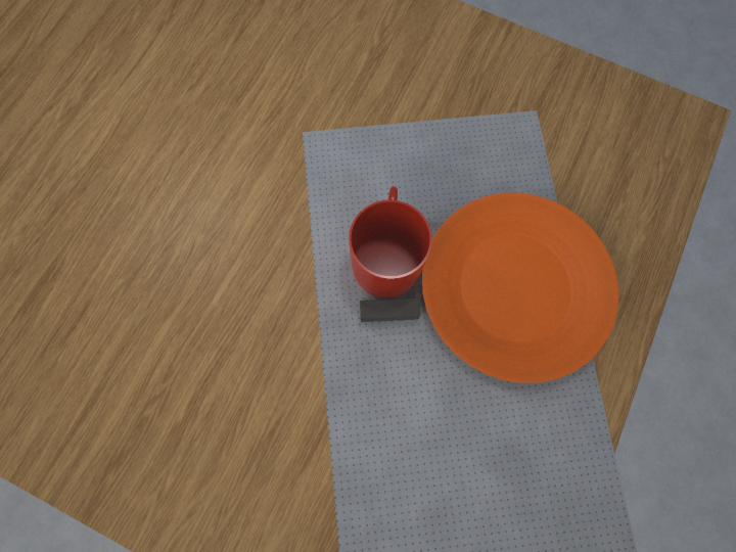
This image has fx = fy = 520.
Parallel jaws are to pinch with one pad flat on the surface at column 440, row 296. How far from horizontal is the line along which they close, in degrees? 66 degrees.
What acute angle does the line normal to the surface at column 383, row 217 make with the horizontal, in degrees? 1 degree.
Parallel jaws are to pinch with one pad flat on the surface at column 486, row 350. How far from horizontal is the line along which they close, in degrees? 67 degrees.
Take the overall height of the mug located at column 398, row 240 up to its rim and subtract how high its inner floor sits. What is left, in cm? 10.2 centimeters.
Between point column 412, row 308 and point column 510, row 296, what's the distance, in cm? 13.4 centimeters.
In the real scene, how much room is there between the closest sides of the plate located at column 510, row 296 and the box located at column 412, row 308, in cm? 0.6 centimeters.
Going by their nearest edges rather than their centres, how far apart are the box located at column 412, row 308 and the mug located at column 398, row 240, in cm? 0.6 centimeters.
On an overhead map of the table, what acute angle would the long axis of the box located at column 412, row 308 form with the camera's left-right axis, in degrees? 3 degrees.
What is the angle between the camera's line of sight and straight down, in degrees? 16 degrees.
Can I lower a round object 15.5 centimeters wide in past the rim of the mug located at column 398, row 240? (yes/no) No.
